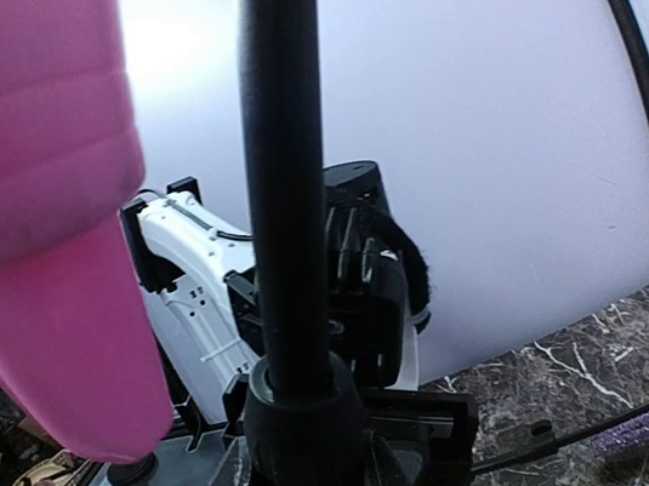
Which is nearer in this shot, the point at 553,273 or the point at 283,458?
the point at 283,458

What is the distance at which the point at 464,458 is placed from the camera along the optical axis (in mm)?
148

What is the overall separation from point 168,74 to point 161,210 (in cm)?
32.5

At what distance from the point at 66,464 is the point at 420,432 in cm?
136.8

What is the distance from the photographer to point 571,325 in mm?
613

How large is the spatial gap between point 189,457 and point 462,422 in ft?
2.261

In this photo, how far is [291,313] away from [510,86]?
2.145ft

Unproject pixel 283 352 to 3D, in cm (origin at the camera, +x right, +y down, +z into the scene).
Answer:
(-0.6, 1.7, 6.4)

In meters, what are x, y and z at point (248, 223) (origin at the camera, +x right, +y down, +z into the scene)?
(-0.123, -0.031, 0.660)

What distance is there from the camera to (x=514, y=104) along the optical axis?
58.9 cm

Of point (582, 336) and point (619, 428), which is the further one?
point (582, 336)

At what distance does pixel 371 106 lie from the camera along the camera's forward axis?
0.604m

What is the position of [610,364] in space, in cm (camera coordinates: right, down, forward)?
(41.2, 17.2, 48.3)

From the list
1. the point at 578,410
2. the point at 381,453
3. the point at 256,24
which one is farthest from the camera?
the point at 578,410

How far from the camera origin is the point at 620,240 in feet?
2.069

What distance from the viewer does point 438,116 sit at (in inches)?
23.71

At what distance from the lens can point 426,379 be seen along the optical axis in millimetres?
712

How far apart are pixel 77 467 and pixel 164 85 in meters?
1.136

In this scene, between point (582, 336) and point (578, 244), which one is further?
point (578, 244)

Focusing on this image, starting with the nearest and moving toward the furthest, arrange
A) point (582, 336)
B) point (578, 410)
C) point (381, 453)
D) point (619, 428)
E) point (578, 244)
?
1. point (381, 453)
2. point (619, 428)
3. point (578, 410)
4. point (582, 336)
5. point (578, 244)

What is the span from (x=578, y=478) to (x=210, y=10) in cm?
81.0

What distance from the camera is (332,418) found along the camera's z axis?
0.065 metres

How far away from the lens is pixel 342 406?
0.218ft
